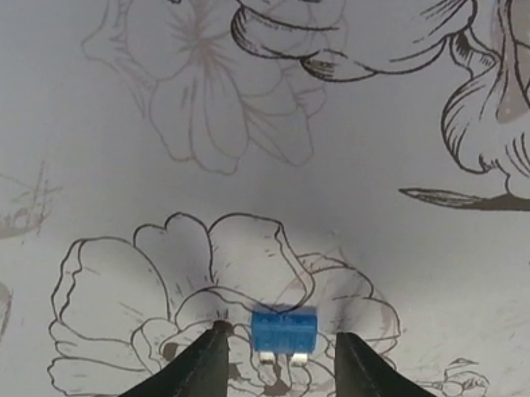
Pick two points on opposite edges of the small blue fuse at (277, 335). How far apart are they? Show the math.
True span: about 1.9 cm
Edges: (250, 335), (316, 336)
Span in pixels = sqrt((316 - 250)^2 + (336 - 335)^2) = 66 px
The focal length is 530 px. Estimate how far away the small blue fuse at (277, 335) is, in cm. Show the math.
Distance from the camera = focal length * true span / span in pixels = 530 * 1.9 / 66 = 15.3 cm
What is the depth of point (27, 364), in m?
0.167
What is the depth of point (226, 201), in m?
0.133
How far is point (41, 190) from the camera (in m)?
0.133
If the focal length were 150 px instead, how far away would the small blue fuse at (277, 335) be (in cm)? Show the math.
Distance from the camera = focal length * true span / span in pixels = 150 * 1.9 / 66 = 4.3 cm
